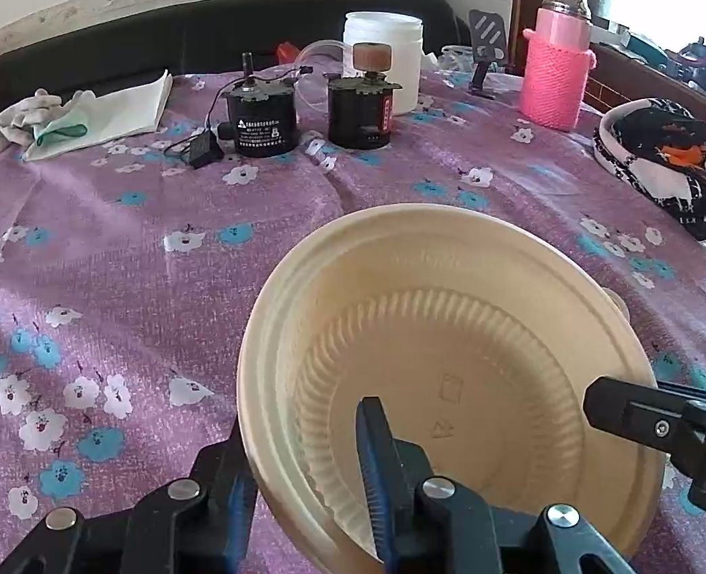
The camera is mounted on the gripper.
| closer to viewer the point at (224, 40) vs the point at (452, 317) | the point at (452, 317) |
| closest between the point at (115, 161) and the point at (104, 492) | the point at (104, 492) |
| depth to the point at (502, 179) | 30 centimeters |
